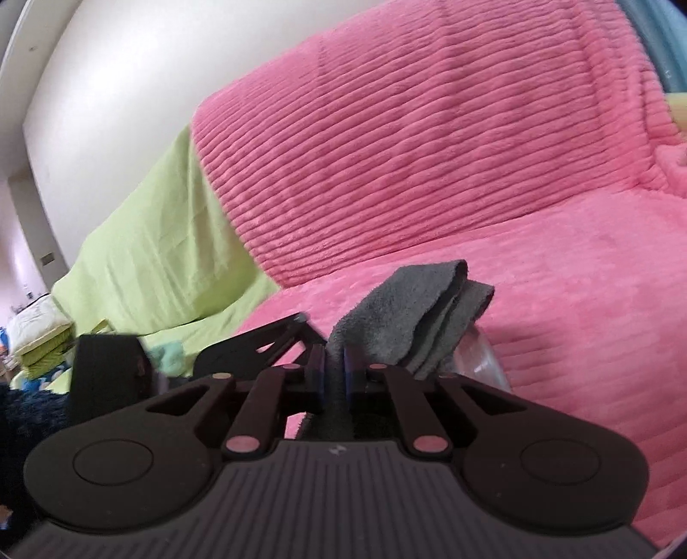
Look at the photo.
Q1. Has the point at (281,245) got more than 1000 mm of space between it and the camera? (Y/N)
A1. N.

Q2. I need to know which is nearer the camera, the point at (165,308) or the point at (561,305).
A2. The point at (561,305).

Q3. Find the depth of the point at (389,29).
A3. 386 mm.

Q4. depth of the point at (588,133)
A4. 337 mm.

Q5. I want to know how far the point at (205,459) is from the point at (147,191).
A5. 836 mm.

Q6. Check whether the distance from the camera to the point at (147,191) is below 440 mm. (Y/N)
A6. N.

Q7. how far away is the point at (205,459) from the camera in this shot
A7. 49 mm.

